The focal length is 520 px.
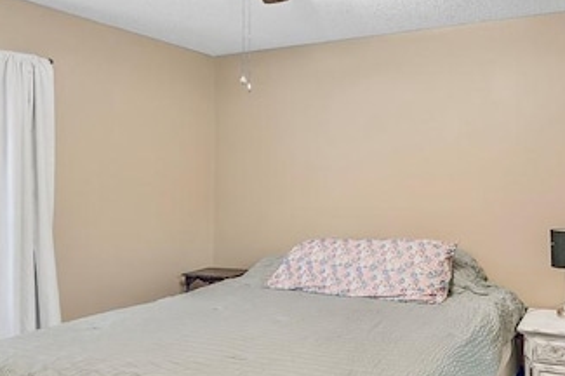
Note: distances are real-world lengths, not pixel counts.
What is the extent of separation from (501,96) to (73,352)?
2718mm

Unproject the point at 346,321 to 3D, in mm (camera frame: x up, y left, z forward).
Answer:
(-691, -350, 2741)

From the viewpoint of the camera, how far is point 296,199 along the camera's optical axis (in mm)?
4204

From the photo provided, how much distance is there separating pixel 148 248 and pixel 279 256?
969mm

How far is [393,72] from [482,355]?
210cm

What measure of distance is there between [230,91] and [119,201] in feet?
4.25

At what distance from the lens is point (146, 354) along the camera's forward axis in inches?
91.5

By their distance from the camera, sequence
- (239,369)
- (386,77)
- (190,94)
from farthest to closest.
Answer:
1. (190,94)
2. (386,77)
3. (239,369)

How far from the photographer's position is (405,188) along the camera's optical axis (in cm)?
364

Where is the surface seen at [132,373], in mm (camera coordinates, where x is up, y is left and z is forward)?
(-673, 522, 2106)

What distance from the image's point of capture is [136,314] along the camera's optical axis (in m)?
2.99

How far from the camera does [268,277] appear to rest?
12.4 ft

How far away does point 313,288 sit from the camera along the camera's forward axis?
11.4 feet

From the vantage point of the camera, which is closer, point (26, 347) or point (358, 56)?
point (26, 347)

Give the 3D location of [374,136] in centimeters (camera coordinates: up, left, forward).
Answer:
(38, -69, 378)

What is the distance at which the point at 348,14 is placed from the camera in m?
3.27

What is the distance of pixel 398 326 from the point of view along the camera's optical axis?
2.59 meters

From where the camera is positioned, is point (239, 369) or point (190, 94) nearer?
point (239, 369)

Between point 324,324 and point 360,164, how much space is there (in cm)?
150

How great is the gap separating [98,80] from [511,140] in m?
2.82

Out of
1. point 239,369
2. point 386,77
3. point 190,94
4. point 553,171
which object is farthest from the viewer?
point 190,94

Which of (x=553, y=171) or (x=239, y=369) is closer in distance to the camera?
(x=239, y=369)

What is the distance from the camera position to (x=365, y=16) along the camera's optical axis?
3.28m
